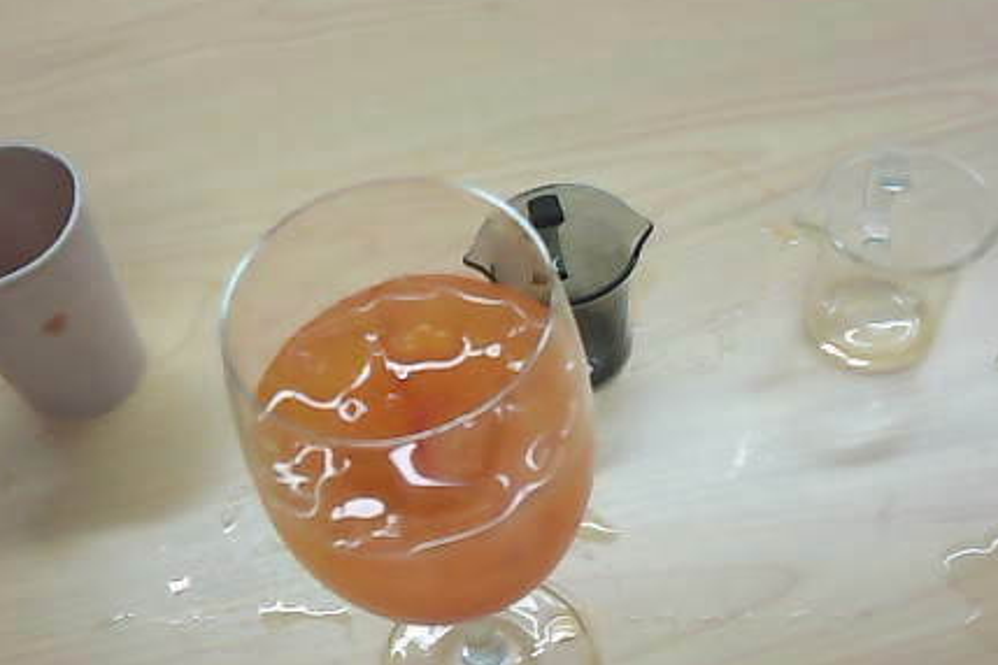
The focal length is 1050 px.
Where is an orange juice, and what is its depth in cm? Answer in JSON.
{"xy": [412, 501], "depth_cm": 20.4}
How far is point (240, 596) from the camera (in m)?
0.397
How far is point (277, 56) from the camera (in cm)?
55.6
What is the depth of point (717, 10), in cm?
52.9
